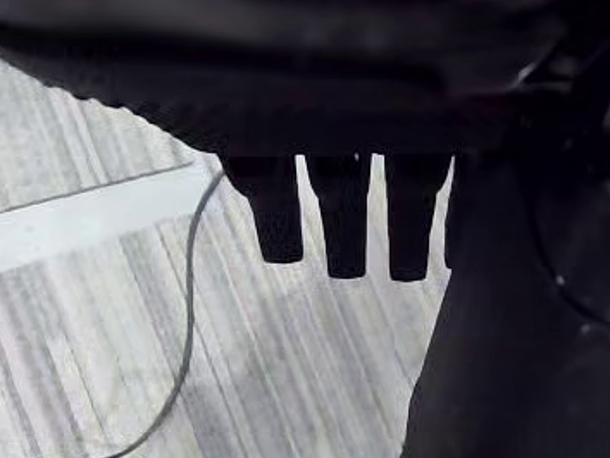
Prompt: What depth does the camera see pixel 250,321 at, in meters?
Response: around 0.614 meters

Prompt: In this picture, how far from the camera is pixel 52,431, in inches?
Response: around 22.7 inches

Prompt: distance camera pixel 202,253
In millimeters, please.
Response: around 630 millimeters

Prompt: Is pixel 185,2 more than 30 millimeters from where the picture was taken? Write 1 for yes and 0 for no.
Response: 1

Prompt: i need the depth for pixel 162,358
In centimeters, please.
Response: around 59.8 centimeters

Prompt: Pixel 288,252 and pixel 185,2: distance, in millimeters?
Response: around 121 millimeters

